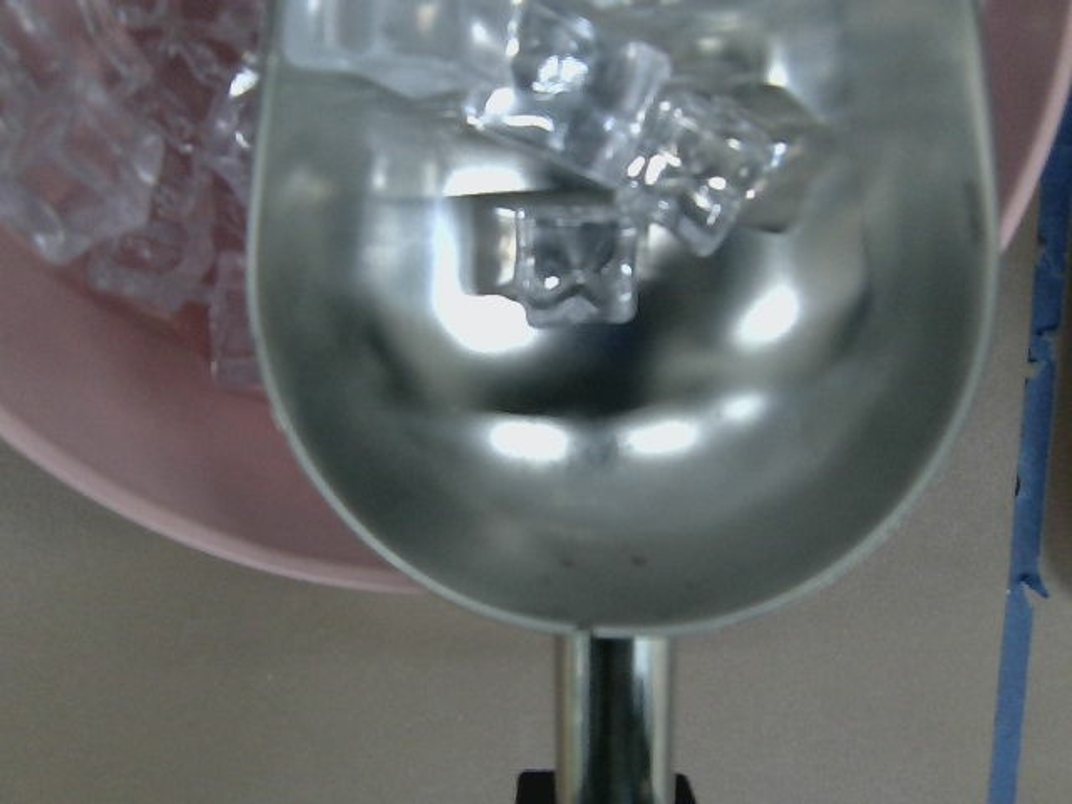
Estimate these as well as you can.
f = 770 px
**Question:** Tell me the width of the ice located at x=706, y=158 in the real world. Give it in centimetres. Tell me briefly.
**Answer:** It measures about 1.9 cm.

